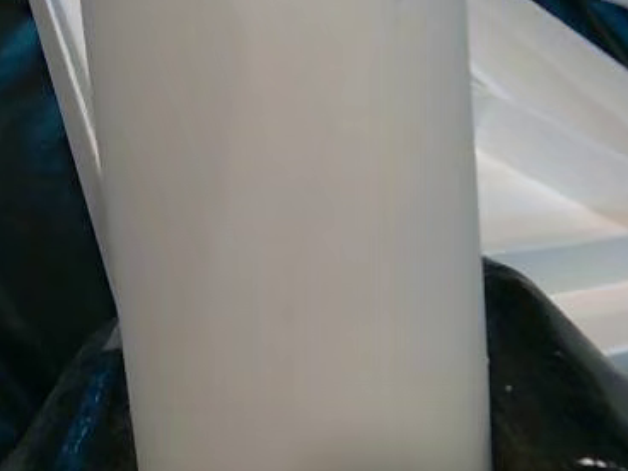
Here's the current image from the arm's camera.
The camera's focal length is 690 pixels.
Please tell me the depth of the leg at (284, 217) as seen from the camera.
~2.2 in
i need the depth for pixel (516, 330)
~2.7 in
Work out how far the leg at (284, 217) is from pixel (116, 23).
~0.9 in
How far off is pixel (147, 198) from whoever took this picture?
~2.3 in
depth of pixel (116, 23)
~2.3 in
